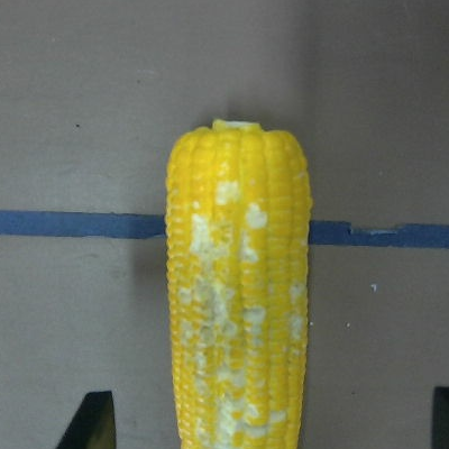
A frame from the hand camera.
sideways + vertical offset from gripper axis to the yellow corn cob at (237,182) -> 10 millimetres left and 67 millimetres up
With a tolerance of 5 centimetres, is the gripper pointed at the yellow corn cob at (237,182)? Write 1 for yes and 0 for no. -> 0
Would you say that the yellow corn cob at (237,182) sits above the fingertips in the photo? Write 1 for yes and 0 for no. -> 1
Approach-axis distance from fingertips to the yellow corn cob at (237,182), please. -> 9 millimetres
